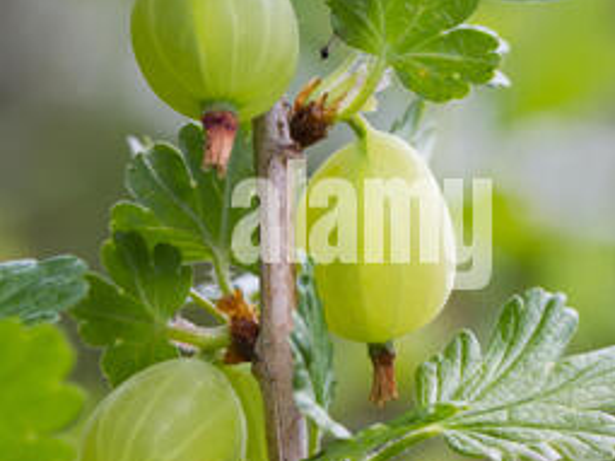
(1) Give the true size of the ripe gooseberry at (377, 240) along its longest axis. I need it in meters. No need to be exact.
Solution: It's 0.02 m long.
(2) What's the 3D distance the ripe gooseberry at (377, 240) to the green leaf at (522, 397) in meters? No need to be exact.
Solution: Approximately 0.02 m.
(3) Depth reading at the gooseberry at (215, 32) in meters? No need to be exact.
Solution: 0.19 m.
